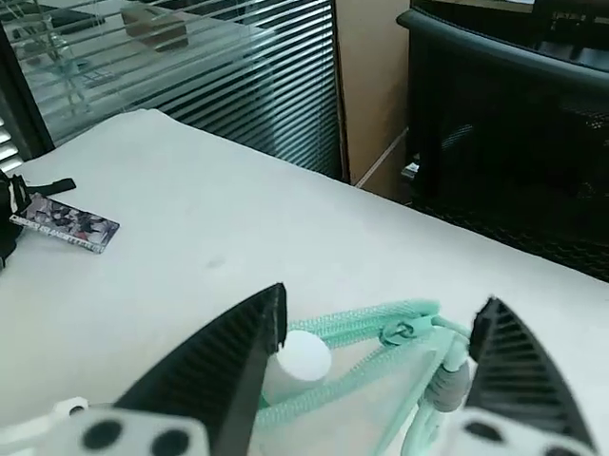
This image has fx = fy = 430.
[request] Is the spot at (594,199) in excess of 100 cm from the lens?
[reply] no
[request] Is the distance from the camera to the dark chair seen at (514,123) greater than the distance to the spot at (52,129)?
[reply] no
[request] how far the small printed card seen at (68,223) from the dark chair seen at (514,123)
Answer in centimeters.
[reply] Roughly 54.1 cm.
[request] Find the depth of the small printed card seen at (68,223). Answer in centimeters.
[reply] 49.5 cm.
[request] How far is the spot at (2,112) away from the spot at (52,129) in centimeters?
[reply] Roughly 8.4 cm in a straight line.
[request] I want to know how far the spot at (42,104) is from the camera. Answer in centimeters.
[reply] Somewhere near 66.2 cm.
